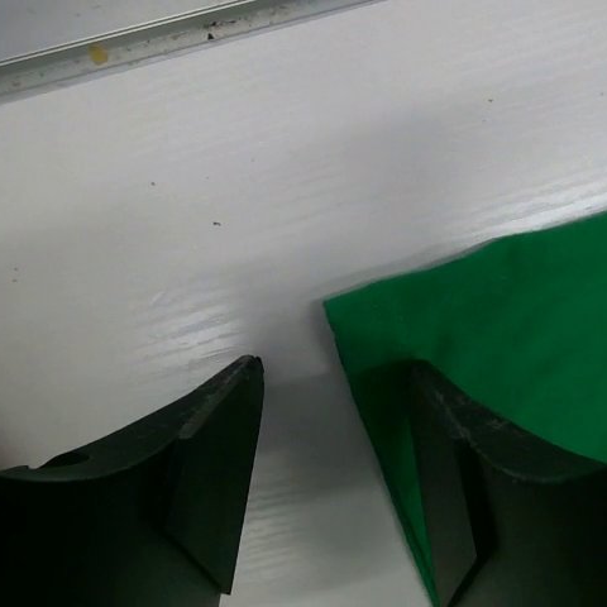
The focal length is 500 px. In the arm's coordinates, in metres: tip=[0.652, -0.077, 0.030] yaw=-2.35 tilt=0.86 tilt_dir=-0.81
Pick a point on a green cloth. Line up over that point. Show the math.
Green cloth: at (601, 329)
Going straight down, the gripper lands at: (334, 363)
Error right in the image ≈ 0.083 m
Error up in the image ≈ 0.009 m
Image right, in the arm's axes = (cos(yaw), sin(yaw)) = (cos(-2.35), sin(-2.35)) = (-0.703, -0.711)
Image up, in the arm's axes = (-sin(yaw), cos(yaw)) = (0.711, -0.703)
Move = error right × image right + error up × image up = 0.083 × (-0.703, -0.711) + 0.009 × (0.711, -0.703) = (-0.052, -0.065) m
New position = tip + move = (0.652, -0.077) + (-0.052, -0.065) = (0.600, -0.142) m
Distance to move = √((-0.052)² + (-0.065)²) = 0.083 m
Lined up before the move (within 0.02 m)? 0.083 ≥ 0.02, so no
